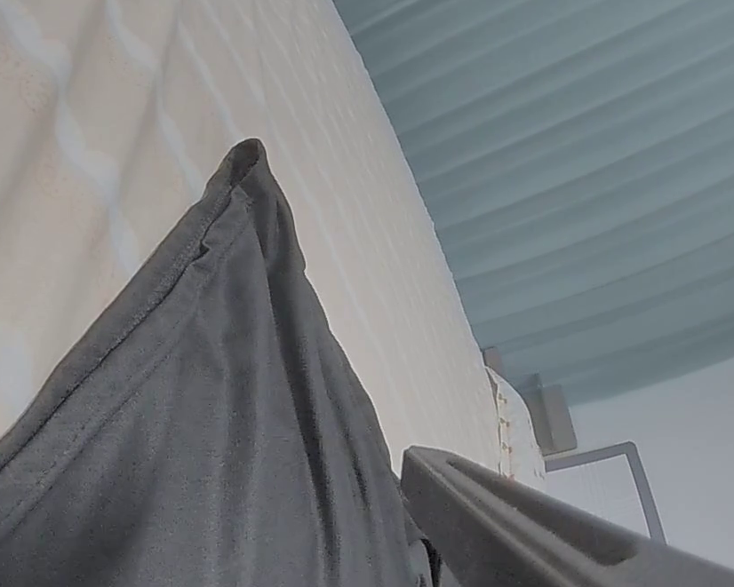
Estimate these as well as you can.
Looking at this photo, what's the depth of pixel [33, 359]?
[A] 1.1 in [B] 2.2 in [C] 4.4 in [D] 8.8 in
C
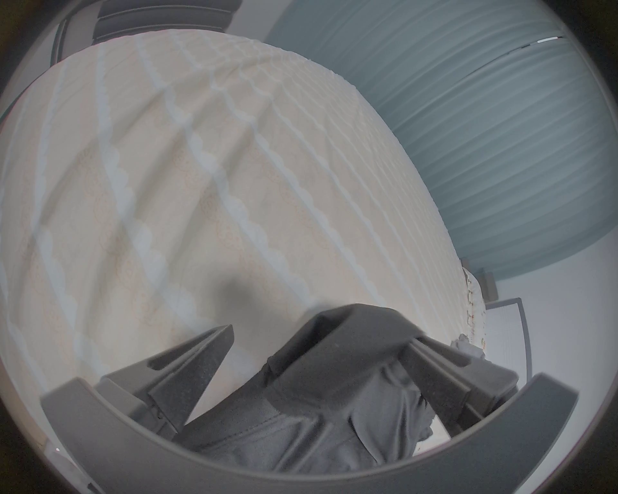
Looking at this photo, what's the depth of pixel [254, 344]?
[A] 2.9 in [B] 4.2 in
B
